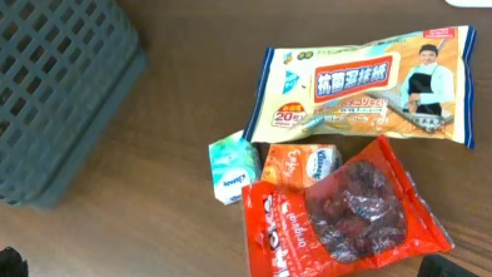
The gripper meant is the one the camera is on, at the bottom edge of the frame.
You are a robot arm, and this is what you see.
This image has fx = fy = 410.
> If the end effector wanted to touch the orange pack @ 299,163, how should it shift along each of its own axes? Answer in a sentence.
Shift 0.079 m to the right, 0.135 m down and 0.286 m forward.
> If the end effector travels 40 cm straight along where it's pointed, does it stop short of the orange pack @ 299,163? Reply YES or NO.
NO
